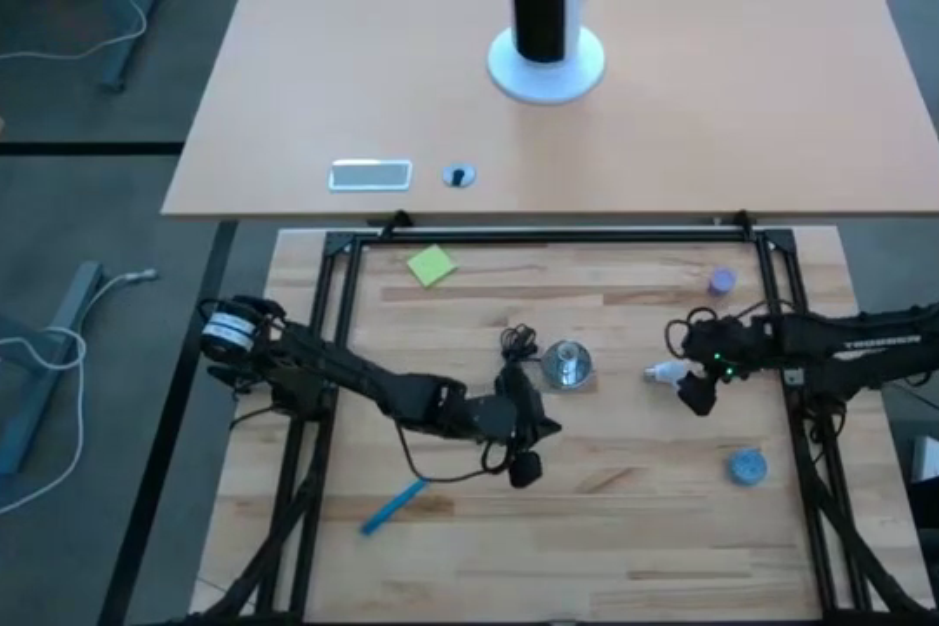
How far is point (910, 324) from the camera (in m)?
0.713
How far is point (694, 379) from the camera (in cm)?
90.7
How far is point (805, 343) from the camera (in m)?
0.767
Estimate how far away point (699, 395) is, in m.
0.899
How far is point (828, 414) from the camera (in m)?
0.929
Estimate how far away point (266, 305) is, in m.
0.693
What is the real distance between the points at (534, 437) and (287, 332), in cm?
38.3
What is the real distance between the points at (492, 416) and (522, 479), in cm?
13.2
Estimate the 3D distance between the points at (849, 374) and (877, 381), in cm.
3.9
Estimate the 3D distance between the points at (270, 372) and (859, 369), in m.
0.883
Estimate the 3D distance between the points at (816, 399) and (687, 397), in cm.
21.7
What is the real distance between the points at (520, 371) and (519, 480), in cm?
17.4
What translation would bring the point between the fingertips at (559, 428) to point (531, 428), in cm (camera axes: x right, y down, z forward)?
-4.4, -1.3, -6.1
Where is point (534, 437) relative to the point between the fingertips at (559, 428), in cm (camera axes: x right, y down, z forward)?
-3.9, 0.0, -6.6
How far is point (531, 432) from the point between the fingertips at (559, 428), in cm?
7.8
